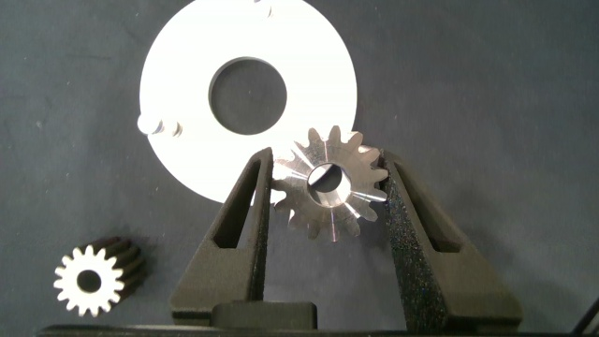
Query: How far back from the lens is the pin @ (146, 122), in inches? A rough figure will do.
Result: 7
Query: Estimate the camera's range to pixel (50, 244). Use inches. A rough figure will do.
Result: 8
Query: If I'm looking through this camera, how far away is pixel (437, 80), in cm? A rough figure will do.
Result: 20
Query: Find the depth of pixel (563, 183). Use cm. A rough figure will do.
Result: 20
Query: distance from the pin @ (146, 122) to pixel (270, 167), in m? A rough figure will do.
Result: 0.11
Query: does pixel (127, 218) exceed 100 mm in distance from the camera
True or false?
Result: true
